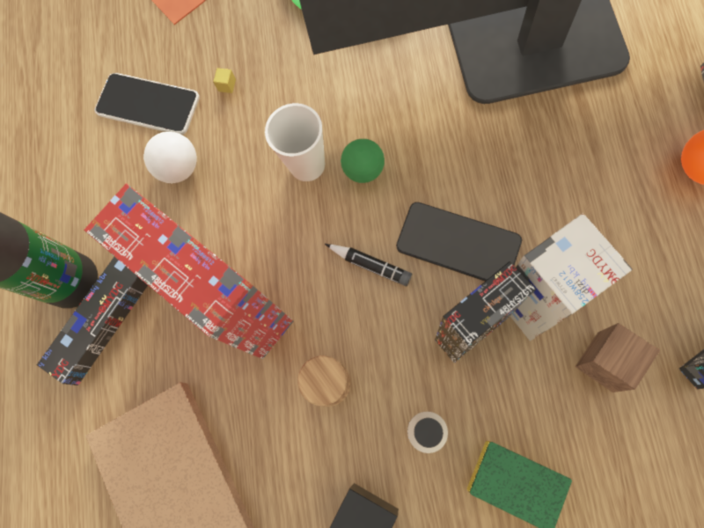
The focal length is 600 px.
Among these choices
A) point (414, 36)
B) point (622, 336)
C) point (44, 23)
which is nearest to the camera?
point (622, 336)

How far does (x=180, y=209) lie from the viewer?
808 mm

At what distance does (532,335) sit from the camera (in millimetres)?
696

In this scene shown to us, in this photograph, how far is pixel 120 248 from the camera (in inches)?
22.35

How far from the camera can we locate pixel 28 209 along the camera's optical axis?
0.828 m

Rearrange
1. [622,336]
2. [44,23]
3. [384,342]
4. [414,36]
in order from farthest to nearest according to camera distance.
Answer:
[44,23] → [414,36] → [384,342] → [622,336]

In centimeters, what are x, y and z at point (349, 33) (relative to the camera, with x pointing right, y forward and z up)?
(-0.3, 73.2, 28.3)

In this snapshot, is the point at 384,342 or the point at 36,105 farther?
the point at 36,105

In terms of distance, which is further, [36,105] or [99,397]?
[36,105]

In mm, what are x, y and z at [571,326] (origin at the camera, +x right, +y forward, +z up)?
(265, 722, -76)

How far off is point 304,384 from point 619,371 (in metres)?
0.343

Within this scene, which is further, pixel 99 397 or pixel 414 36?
pixel 414 36

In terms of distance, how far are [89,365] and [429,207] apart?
477 millimetres

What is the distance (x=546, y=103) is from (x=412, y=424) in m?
0.462

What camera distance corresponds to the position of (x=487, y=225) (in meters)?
0.755

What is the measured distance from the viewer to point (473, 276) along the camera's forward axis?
743mm

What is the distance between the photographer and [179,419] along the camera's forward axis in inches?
27.97

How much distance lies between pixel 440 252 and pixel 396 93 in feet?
0.773

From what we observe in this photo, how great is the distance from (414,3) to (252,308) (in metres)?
0.406

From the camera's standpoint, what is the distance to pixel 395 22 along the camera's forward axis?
73.0cm

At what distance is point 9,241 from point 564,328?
2.058ft

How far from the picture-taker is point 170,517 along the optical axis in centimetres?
68.3

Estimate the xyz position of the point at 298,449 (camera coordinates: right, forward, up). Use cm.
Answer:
(-6.4, 71.5, -22.1)
